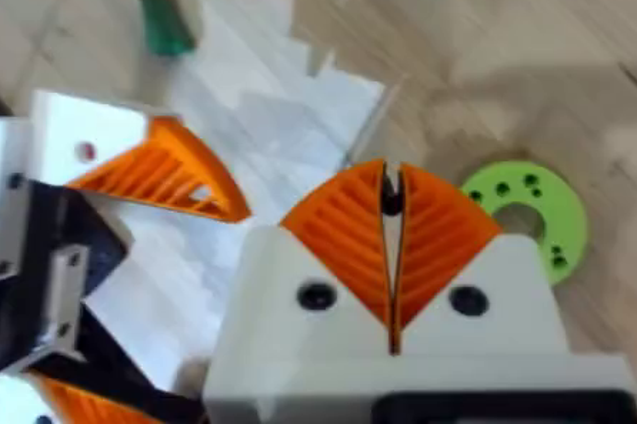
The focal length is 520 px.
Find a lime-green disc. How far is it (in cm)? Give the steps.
Location: (512, 182)
Edges: (493, 164), (582, 257)
Apparent span = √((582 − 493)² + (257 − 164)²) = 129 px
Real span ≈ 8.5 cm
Depth = focal length × real span ÷ apparent span = 520 × 8.5 ÷ 129 = 34.3 cm
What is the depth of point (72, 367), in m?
0.258
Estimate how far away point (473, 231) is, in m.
0.159
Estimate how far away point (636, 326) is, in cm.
36.0
